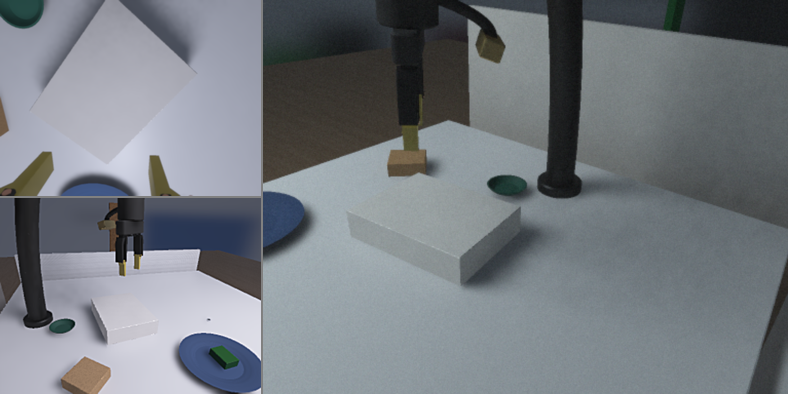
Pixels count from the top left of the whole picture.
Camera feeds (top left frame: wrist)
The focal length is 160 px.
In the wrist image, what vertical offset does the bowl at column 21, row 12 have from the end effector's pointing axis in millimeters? Up 150mm.
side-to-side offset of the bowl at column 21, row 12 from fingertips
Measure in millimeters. Left 152mm.
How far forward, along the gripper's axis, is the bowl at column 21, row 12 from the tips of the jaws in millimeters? About 172mm.
